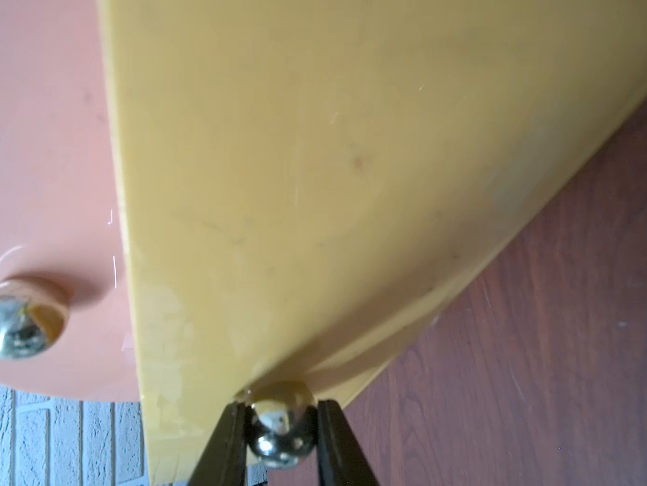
How do the surface at (617, 234) and the shiny silver knob located at (280, 429) compare, which is closer to the camera?
shiny silver knob located at (280, 429)
If you measured from the camera, would the surface at (576, 404) or the surface at (417, 477) be closer?
surface at (576, 404)
What's the distance to the surface at (312, 408) from the camera position? Measure in millimetres.
88
Does the surface at (625, 456) lie beyond 60 millimetres of the camera?
Yes
Quick check: how far is the shiny silver knob located at (280, 429) from the surface at (576, 404)? Measure in millimetres.
140
What's the camera's distance to the surface at (514, 352)? Measure in millimetres.
173
What's the z-distance of the surface at (529, 389) from the camera? Measure in millimetres.
167
